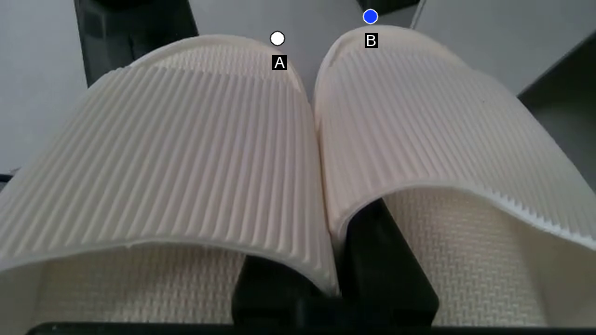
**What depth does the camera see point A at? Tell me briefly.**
Looks like 32.5 inches.

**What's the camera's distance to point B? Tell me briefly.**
Roughly 33.7 inches.

